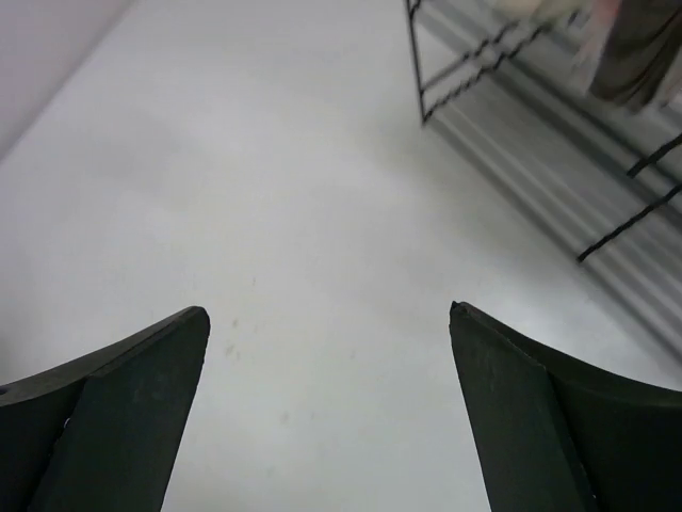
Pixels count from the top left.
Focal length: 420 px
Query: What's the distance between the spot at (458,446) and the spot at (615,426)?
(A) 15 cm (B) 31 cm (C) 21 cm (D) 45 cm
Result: (B)
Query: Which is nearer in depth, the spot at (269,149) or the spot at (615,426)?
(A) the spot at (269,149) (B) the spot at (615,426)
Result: (B)
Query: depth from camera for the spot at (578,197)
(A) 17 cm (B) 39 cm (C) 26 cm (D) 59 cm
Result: (B)
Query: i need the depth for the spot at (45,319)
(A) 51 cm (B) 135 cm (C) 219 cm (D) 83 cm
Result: (A)
